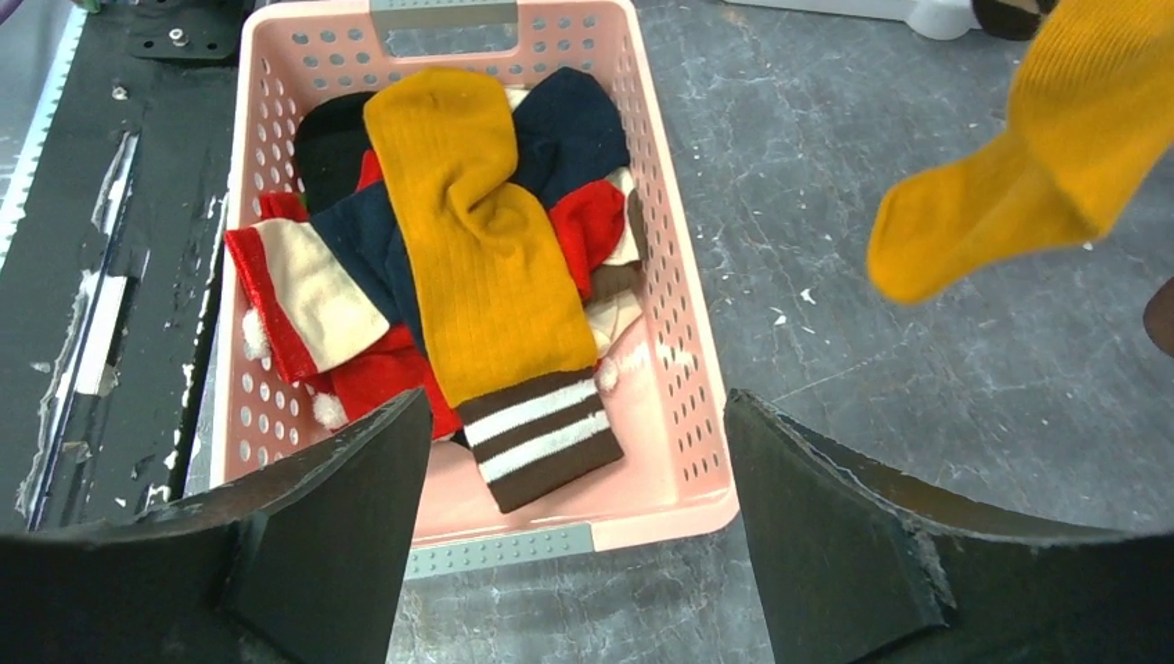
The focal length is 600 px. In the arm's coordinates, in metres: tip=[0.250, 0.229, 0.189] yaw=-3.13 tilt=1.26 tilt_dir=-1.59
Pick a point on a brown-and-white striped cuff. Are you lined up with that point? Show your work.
Brown-and-white striped cuff: pixel (540, 436)
Going straight down, the gripper lands at: (552, 484)
Error right in the image ≈ -0.007 m
Error up in the image ≈ 0.023 m
Image right, in the arm's axes = (cos(yaw), sin(yaw)) = (cos(-3.13), sin(-3.13)) = (-1.000, -0.012)
Image up, in the arm's axes = (-sin(yaw), cos(yaw)) = (0.012, -1.000)
Move = error right × image right + error up × image up = -0.007 × (-1.000, -0.012) + 0.023 × (0.012, -1.000) = (0.007, -0.023) m
Target = tip + move = (0.250, 0.229) + (0.007, -0.023) = (0.257, 0.206) m
Distance to move = √(0.007² + (-0.023)²) = 0.024 m
Lined up (within 0.02 m)? 0.024 ≥ 0.02, so no
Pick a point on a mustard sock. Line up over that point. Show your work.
Mustard sock: pixel (955, 204)
Going straight down, the gripper lands at: (552, 484)
Error right in the image ≈ 0.151 m
Error up in the image ≈ 0.092 m
Image right, in the arm's axes = (cos(yaw), sin(yaw)) = (cos(-3.13), sin(-3.13)) = (-1.000, -0.012)
Image up, in the arm's axes = (-sin(yaw), cos(yaw)) = (0.012, -1.000)
Move = error right × image right + error up × image up = 0.151 × (-1.000, -0.012) + 0.092 × (0.012, -1.000) = (-0.150, -0.094) m
Target = tip + move = (0.250, 0.229) + (-0.150, -0.094) = (0.100, 0.135) m
Distance to move = √((-0.150)² + (-0.094)²) = 0.177 m
Lined up before moving (within 0.02 m)? 0.177 ≥ 0.02, so no
